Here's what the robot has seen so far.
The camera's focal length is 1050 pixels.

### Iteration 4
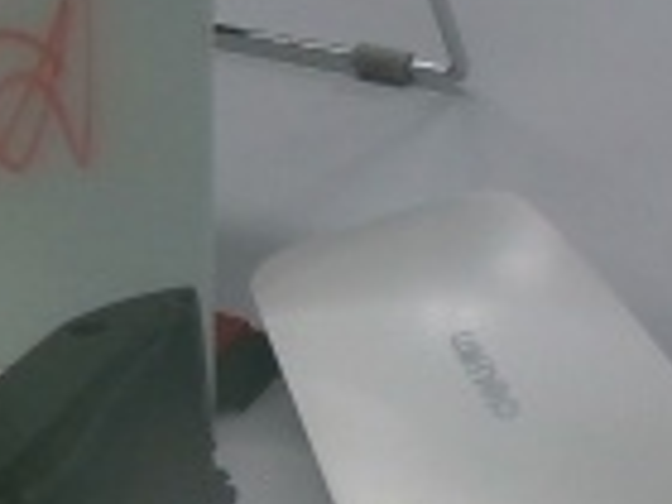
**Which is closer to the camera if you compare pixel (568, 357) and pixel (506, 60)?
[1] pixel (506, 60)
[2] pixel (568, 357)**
[2]

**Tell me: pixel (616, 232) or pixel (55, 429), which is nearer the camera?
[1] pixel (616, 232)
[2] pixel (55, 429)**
[2]


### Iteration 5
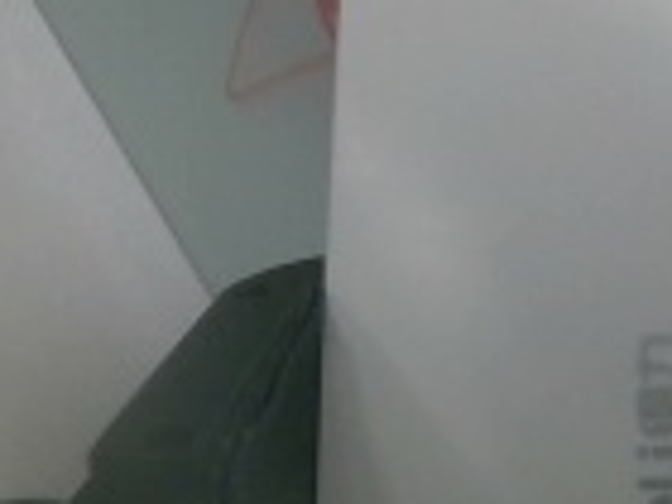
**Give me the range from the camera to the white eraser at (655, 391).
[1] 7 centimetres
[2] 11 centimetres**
[1]

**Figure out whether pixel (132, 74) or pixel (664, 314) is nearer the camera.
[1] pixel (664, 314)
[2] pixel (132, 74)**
[1]


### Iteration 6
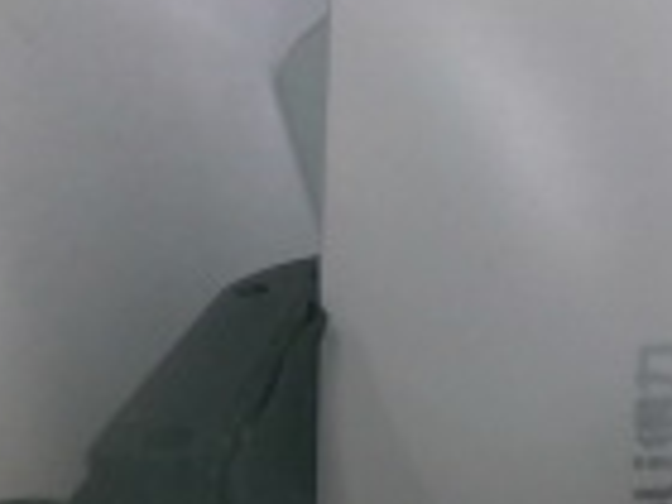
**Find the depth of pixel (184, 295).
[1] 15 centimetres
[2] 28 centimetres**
[1]


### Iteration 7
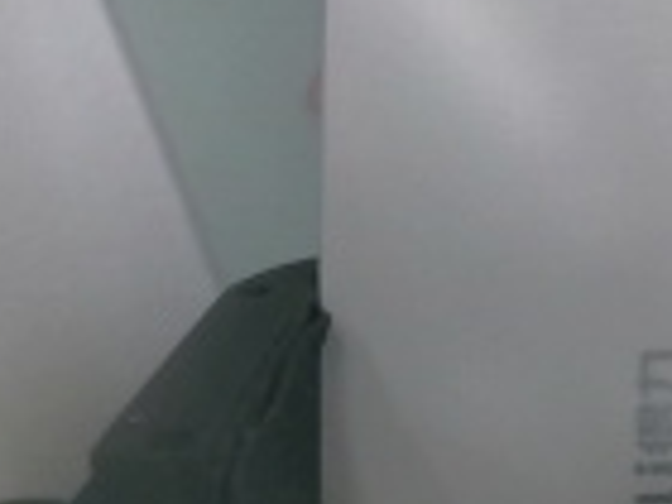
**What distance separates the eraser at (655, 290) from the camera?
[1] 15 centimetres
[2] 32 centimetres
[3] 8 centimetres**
[3]

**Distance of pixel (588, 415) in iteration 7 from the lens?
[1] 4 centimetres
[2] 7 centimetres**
[2]


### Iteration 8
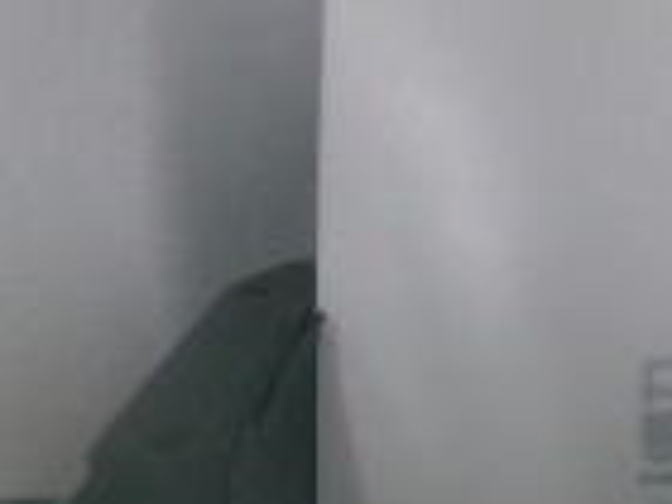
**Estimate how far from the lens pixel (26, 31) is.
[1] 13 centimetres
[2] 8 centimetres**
[1]

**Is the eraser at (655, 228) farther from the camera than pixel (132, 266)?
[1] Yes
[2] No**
[2]

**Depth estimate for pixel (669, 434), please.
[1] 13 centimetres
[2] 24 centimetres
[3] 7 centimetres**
[3]

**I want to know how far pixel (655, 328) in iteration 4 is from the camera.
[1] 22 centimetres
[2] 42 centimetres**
[1]


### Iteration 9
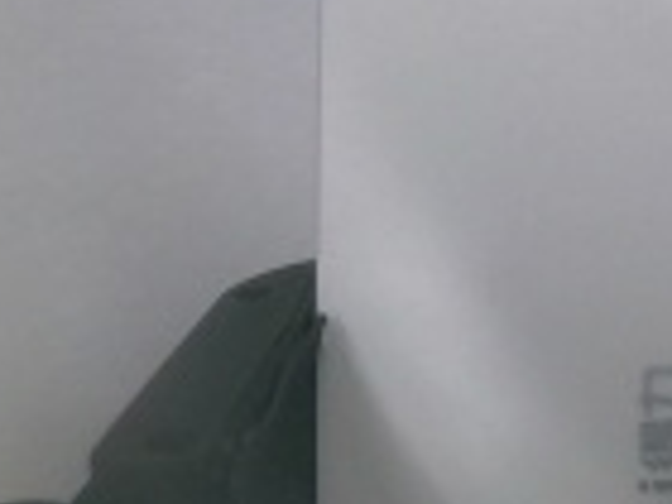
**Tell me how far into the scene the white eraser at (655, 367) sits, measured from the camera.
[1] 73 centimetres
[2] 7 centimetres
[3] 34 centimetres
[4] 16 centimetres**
[2]

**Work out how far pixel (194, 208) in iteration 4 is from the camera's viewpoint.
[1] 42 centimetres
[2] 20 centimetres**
[2]

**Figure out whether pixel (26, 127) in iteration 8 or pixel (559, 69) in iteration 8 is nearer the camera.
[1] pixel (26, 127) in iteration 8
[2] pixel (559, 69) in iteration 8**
[2]

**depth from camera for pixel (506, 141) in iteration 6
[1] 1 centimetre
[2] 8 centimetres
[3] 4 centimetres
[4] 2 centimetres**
[2]

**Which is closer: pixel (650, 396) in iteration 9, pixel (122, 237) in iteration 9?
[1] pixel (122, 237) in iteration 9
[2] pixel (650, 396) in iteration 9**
[2]

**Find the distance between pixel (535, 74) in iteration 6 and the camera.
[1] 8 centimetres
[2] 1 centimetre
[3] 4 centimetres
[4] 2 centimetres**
[1]

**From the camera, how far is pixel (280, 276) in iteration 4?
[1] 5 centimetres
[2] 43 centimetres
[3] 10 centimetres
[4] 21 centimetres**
[4]

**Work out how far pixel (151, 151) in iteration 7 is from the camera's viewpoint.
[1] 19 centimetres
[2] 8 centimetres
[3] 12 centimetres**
[1]

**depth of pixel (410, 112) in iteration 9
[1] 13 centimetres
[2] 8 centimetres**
[2]

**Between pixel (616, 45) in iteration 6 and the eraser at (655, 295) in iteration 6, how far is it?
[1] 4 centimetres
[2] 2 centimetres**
[2]

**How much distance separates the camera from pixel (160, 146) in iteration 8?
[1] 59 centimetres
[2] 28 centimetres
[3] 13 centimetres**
[3]

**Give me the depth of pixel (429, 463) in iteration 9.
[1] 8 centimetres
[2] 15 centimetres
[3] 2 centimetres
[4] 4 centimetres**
[1]

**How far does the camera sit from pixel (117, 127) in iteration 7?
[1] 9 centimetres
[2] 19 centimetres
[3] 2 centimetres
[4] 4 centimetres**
[2]

